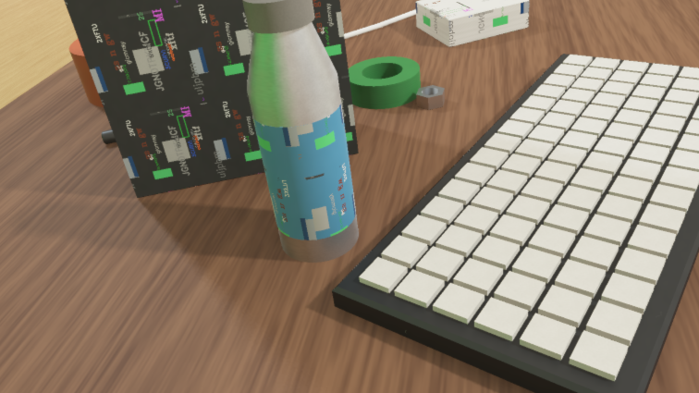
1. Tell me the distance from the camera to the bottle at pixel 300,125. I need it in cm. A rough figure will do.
27
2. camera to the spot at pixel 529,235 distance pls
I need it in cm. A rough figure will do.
29
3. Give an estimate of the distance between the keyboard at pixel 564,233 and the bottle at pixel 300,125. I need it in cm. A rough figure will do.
13
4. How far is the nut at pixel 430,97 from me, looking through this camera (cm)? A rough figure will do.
44
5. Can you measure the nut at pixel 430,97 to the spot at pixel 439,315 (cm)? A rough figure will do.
22
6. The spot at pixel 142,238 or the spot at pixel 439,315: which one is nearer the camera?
spot at pixel 439,315
